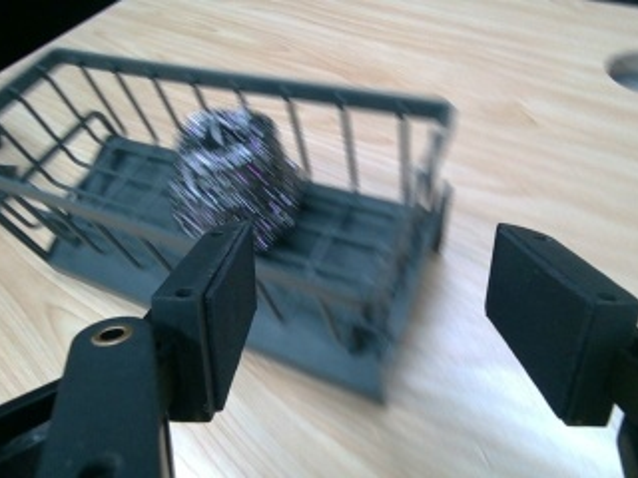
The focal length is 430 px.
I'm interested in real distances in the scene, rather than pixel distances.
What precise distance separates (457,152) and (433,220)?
98mm

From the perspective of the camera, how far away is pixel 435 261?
0.792 ft

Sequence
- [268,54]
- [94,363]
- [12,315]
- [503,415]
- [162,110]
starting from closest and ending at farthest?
[94,363] < [503,415] < [12,315] < [162,110] < [268,54]

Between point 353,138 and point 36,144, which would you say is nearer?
point 353,138

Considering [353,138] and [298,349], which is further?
[353,138]

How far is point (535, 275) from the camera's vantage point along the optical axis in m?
0.08

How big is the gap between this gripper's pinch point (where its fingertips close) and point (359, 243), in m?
0.11

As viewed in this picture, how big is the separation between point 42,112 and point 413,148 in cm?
34.4

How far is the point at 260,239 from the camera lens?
0.739ft

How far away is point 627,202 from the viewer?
0.24 meters

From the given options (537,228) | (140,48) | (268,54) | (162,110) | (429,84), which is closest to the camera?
(537,228)

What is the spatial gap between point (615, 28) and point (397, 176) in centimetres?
23.4

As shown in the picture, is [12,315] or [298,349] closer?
[298,349]

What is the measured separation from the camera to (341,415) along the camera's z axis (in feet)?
0.67

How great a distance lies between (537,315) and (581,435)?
5.48 inches

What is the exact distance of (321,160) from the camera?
0.31m

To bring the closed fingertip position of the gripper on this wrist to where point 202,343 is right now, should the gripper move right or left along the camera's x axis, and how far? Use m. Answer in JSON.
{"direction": "left", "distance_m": 0.032}

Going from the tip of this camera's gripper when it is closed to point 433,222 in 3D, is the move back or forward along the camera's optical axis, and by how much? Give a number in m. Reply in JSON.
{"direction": "forward", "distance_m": 0.100}

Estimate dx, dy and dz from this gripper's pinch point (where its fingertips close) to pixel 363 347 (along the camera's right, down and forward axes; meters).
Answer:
(0.008, 0.044, 0.089)

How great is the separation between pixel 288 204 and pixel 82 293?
14.8cm

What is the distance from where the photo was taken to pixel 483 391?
0.20 meters

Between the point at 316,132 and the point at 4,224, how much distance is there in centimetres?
20.4

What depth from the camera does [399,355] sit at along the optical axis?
0.21 m

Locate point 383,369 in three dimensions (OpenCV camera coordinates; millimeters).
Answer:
(32, 64, 211)

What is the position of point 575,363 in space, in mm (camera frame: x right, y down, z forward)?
(43, 21, 71)

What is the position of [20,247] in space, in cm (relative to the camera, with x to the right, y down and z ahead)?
(-20.7, 0.6, 30.8)

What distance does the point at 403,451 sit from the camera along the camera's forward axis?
18.9cm
